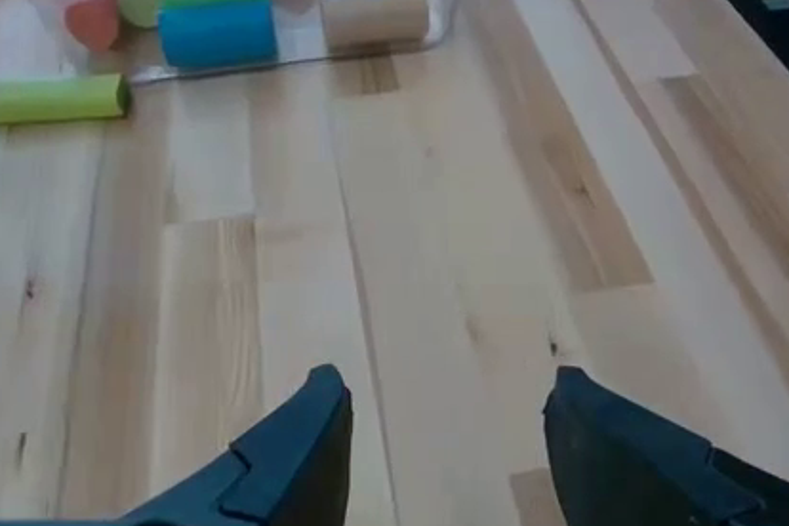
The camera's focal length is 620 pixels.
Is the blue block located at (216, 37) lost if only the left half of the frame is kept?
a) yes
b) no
b

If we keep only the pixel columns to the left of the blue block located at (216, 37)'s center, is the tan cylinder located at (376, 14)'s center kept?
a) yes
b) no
b

